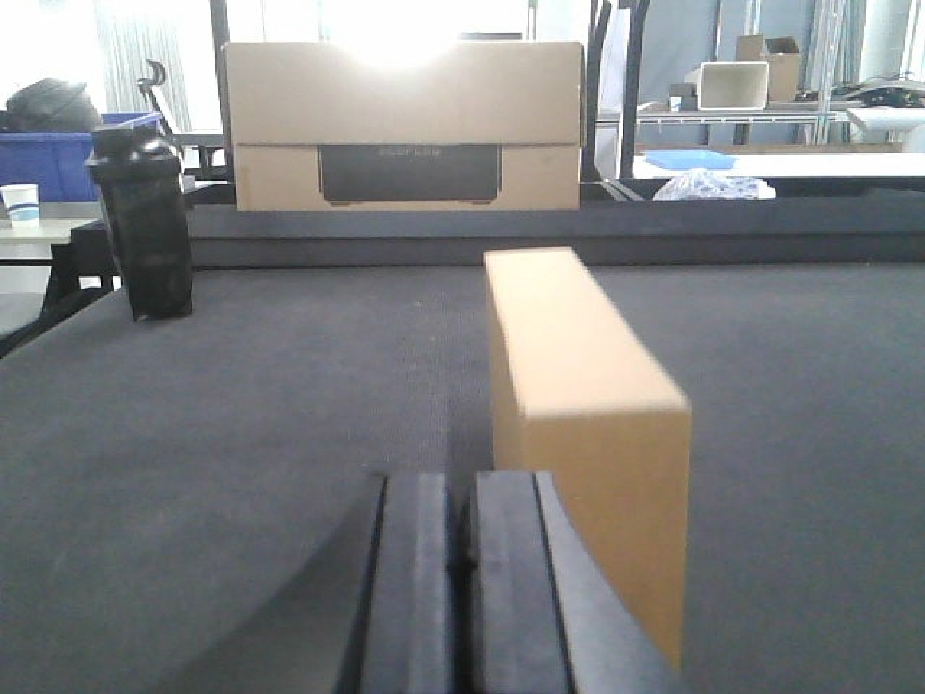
Measured from the camera, the black shaker bottle is 72.8 centimeters away.
The distance between the lens and the package is 26.4 centimeters.
The span of the black shaker bottle along its longest direction is 19.9 centimeters.
